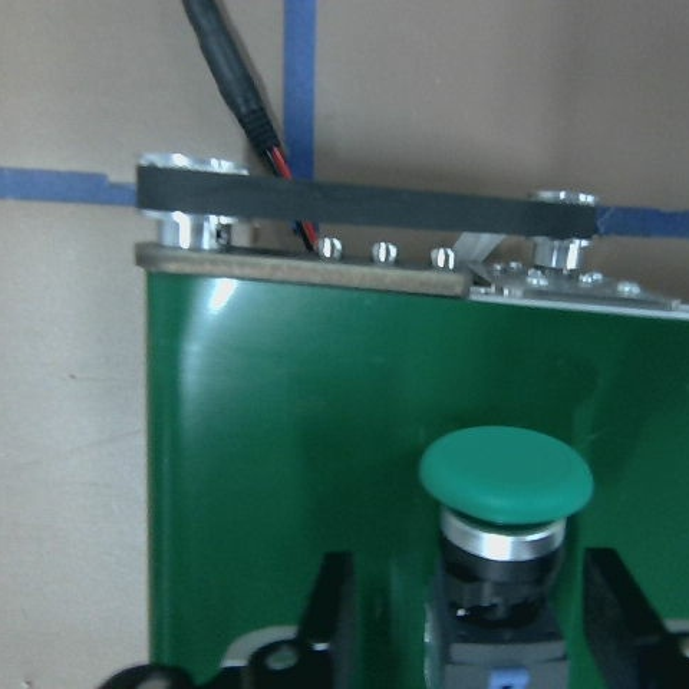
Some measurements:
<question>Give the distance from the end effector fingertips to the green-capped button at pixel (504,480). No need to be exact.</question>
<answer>About 0.03 m</answer>
